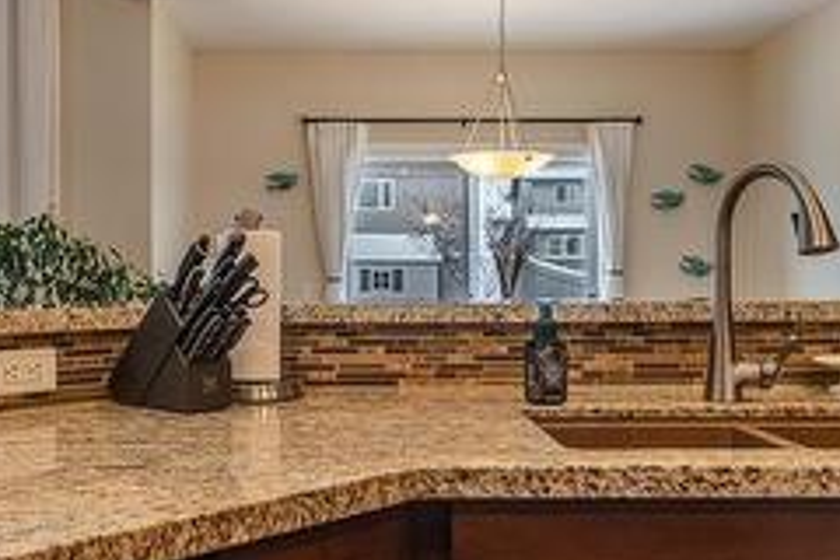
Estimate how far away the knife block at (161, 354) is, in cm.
167.2
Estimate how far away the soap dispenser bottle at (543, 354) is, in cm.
169.1
